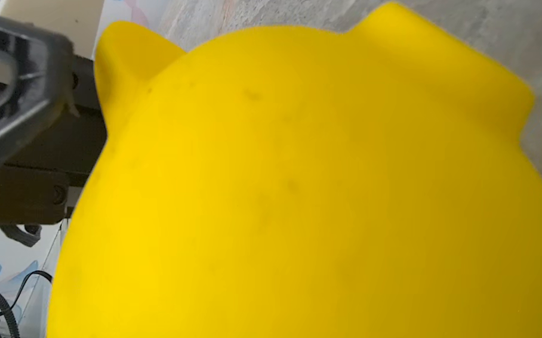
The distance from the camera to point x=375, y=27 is 75 mm.
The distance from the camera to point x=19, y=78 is 79 mm.
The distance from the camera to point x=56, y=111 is 78 mm.
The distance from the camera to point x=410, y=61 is 74 mm.
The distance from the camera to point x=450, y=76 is 74 mm.
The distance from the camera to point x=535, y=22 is 132 mm.
